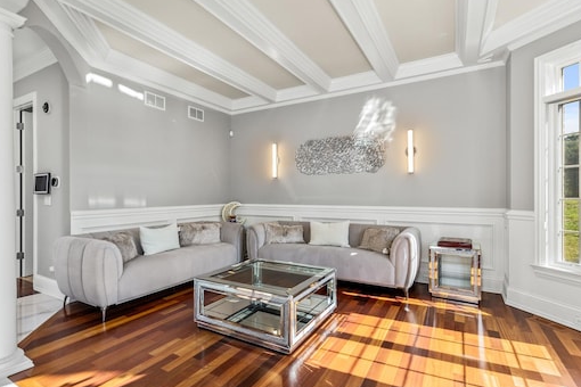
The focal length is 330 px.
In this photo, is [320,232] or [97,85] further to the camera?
[320,232]

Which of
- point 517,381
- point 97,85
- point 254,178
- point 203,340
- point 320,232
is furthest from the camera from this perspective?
point 254,178

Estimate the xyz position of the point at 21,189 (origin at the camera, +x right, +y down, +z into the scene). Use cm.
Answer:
(-370, -6, 434)

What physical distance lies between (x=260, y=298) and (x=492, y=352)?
1783 mm

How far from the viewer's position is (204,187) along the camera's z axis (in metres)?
5.39

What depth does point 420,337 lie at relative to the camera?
2.75 m

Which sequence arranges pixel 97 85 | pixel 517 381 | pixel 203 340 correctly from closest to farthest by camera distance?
pixel 517 381 < pixel 203 340 < pixel 97 85

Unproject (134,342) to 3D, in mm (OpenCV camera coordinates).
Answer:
(-1248, 1187, 2575)

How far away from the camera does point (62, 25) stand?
9.55 ft

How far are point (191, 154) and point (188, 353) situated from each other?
337 cm

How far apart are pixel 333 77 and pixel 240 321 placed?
3.54 m

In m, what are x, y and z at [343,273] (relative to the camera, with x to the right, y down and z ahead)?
(0.62, 0.96, 3.96)

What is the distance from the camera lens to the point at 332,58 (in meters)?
4.07

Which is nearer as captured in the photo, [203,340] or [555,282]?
[203,340]

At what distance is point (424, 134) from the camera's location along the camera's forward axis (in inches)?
172

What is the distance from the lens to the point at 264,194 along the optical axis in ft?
18.5

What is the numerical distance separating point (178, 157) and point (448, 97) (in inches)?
150

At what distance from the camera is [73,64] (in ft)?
11.0

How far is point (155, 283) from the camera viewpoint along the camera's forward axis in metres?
3.44

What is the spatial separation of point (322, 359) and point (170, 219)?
3.15 meters

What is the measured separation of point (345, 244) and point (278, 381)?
2487 millimetres

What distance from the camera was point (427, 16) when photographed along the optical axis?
3.17 metres

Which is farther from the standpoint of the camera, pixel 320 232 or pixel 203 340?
pixel 320 232
